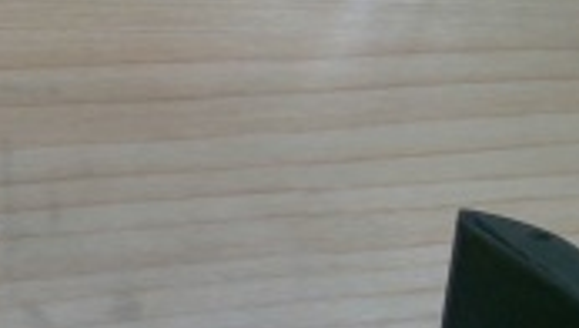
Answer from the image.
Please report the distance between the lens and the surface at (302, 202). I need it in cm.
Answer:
16.2 cm
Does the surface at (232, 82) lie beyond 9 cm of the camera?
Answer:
yes
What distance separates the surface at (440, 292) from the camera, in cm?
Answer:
15.9 cm
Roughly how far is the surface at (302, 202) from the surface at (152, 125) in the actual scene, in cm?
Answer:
3.7 cm
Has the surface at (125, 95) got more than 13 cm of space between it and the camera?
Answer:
yes
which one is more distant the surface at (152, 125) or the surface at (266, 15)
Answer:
the surface at (266, 15)
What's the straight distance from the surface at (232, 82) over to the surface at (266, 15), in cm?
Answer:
2.6 cm
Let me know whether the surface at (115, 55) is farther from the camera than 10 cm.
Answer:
yes
